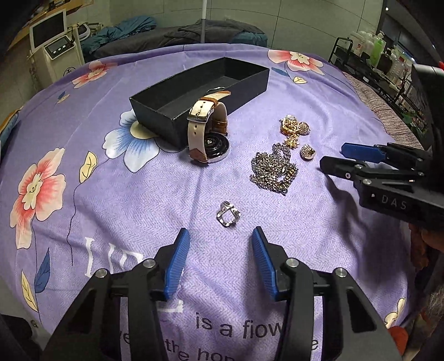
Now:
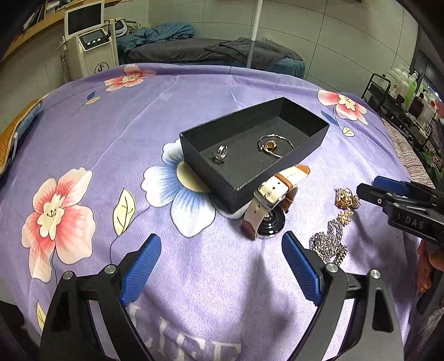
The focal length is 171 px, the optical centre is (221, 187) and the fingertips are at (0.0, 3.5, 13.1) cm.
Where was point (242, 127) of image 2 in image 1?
[189, 87]
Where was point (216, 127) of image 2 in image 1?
[164, 87]
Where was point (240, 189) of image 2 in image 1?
[176, 118]
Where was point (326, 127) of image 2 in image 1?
[266, 71]
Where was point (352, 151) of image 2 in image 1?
[302, 92]
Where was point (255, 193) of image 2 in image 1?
[188, 118]
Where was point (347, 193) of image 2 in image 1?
[292, 121]
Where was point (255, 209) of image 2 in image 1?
[194, 131]
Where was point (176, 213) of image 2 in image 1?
[128, 157]
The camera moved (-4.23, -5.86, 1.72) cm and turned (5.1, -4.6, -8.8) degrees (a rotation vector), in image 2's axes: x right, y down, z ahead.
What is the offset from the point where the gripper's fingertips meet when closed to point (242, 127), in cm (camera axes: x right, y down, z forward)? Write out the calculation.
Match in image 1: (189, 87)
Lens distortion: too large to triangulate
Depth by eye ~ 23.6 cm
Right of the camera ~ 3.0 cm
Down from the camera ~ -8.7 cm
From the fingertips = (right, down, depth) - fingertips = (3.0, -8.7, 23.6) - (0.0, 3.5, 13.1) = (3.0, -12.2, 10.5) cm
Between the fingers? no
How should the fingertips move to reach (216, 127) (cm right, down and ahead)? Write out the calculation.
Match in image 1: (164, 87)
Lens distortion: too large to triangulate
Depth by eye ~ 20.3 cm
Right of the camera ~ -0.6 cm
Down from the camera ~ -7.5 cm
From the fingertips = (right, down, depth) - fingertips = (-0.6, -7.5, 20.3) - (0.0, 3.5, 13.1) = (-0.6, -11.0, 7.2) cm
Between the fingers? no
